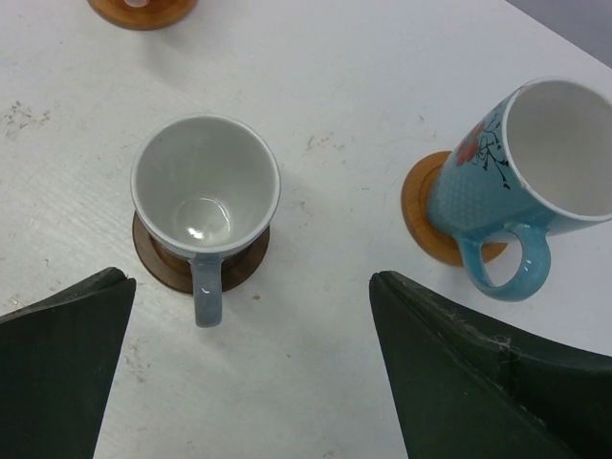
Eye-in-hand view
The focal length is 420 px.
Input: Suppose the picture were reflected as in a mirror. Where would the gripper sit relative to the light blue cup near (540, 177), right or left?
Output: Right
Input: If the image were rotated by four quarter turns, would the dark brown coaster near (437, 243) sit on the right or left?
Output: Right
